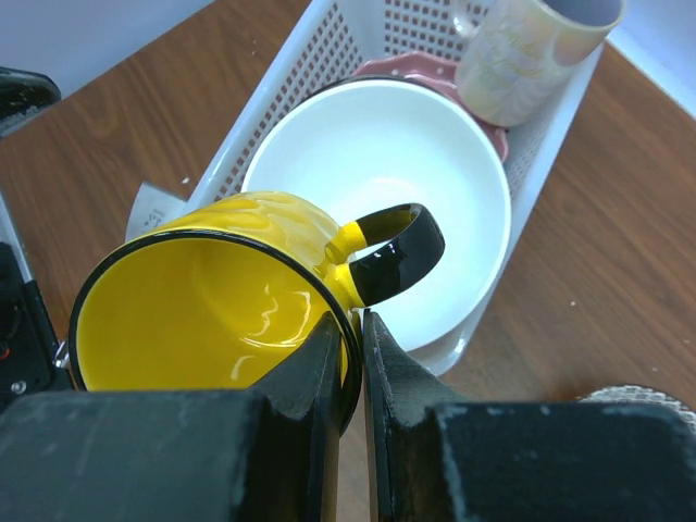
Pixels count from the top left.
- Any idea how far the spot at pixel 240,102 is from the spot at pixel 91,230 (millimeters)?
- approx. 238 millimeters
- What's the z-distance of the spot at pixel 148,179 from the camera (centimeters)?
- approx. 51.7 centimeters
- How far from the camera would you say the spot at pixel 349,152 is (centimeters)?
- approx. 32.9 centimeters
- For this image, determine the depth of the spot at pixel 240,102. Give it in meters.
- approx. 0.524 meters
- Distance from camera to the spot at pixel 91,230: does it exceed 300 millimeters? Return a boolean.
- true
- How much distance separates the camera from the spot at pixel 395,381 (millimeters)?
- approx. 83 millimeters
